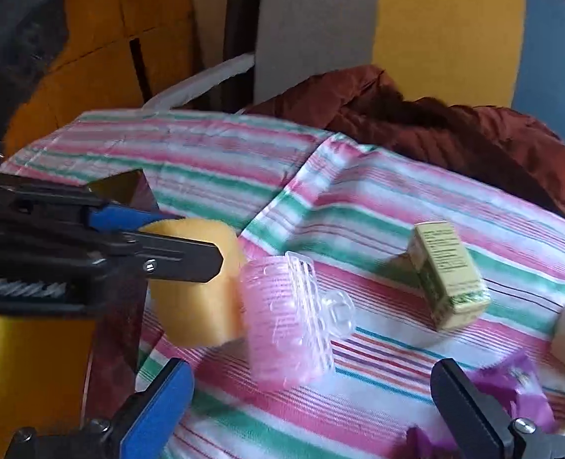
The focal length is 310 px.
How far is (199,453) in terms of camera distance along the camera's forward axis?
5.17 inches

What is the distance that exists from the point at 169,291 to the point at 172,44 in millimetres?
1342

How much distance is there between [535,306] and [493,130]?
0.288 metres

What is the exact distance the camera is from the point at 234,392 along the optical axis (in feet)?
0.517

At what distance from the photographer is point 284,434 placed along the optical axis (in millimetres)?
138

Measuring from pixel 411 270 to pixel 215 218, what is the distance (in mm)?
170

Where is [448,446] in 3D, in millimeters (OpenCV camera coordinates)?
(77, 100, 101)

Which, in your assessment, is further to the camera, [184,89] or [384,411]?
[184,89]

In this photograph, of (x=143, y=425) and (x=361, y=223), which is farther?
(x=361, y=223)

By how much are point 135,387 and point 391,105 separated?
0.488 meters

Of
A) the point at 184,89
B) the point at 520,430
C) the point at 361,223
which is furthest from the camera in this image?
the point at 184,89

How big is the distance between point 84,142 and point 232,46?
69.0 cm

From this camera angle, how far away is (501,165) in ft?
1.057

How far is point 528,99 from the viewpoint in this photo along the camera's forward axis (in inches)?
21.00

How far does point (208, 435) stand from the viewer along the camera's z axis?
13.9 cm

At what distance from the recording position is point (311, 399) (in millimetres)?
152

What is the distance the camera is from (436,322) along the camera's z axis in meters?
0.173

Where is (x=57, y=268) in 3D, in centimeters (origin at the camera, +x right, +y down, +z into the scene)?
(-6.2, 0.8, 6.7)

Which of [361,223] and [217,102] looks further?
[217,102]

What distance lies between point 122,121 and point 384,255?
1.859 feet

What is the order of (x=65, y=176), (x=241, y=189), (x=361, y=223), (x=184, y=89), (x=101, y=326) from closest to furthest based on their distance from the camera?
1. (x=101, y=326)
2. (x=361, y=223)
3. (x=241, y=189)
4. (x=65, y=176)
5. (x=184, y=89)

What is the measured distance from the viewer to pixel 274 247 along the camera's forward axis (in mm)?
249

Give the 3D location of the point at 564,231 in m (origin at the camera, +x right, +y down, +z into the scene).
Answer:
(0.303, -0.012, 0.228)
